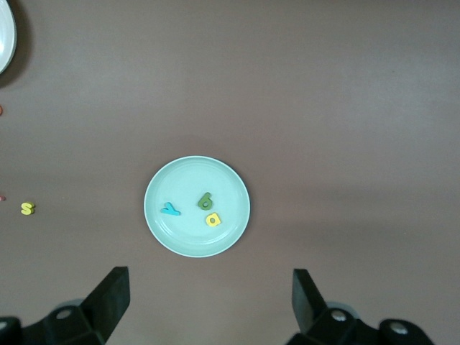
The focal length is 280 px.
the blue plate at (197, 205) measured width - 19.8 centimetres
